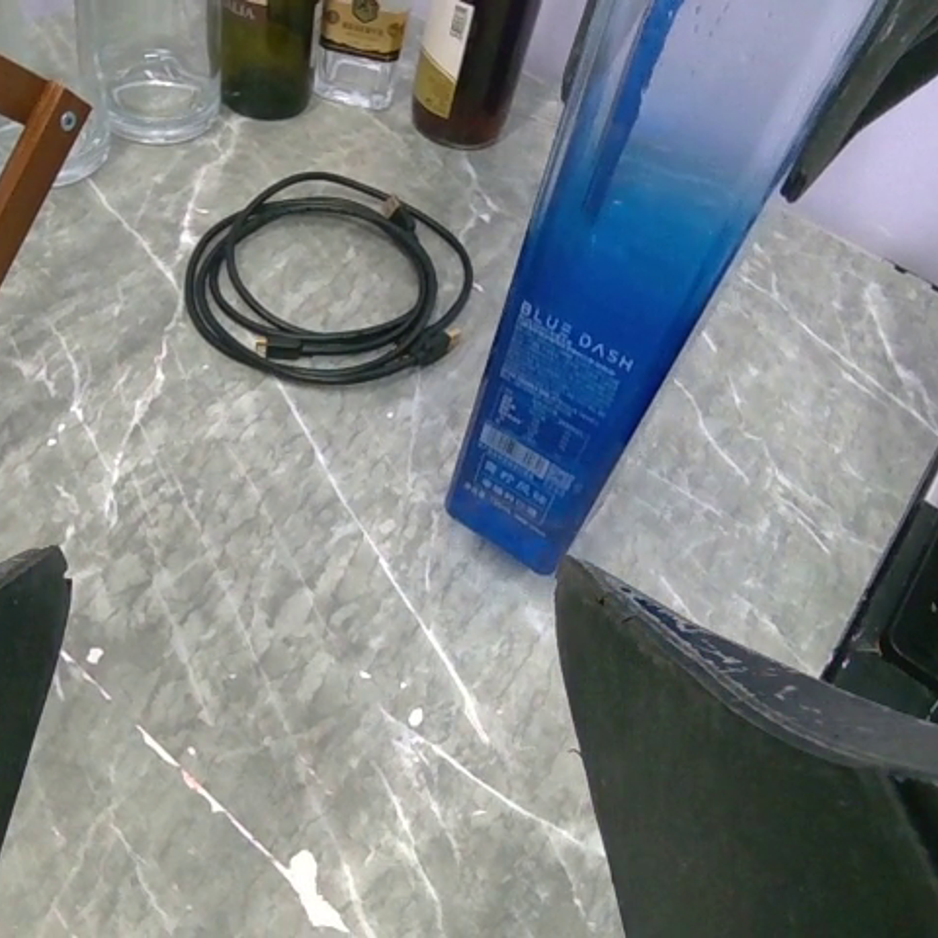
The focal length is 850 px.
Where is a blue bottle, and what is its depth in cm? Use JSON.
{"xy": [706, 77], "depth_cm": 20.8}
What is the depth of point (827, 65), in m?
0.194
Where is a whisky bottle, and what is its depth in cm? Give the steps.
Pixel: (280, 43)
Edge pixels: (219, 59), (309, 59)
Span in pixels = 309 - 219 = 90 px
Real span ≈ 6.4 cm
Distance from the camera = focal length * real span / span in pixels = 850 * 6.4 / 90 = 60.4 cm
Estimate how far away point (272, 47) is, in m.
0.585
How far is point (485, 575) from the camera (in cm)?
41.6
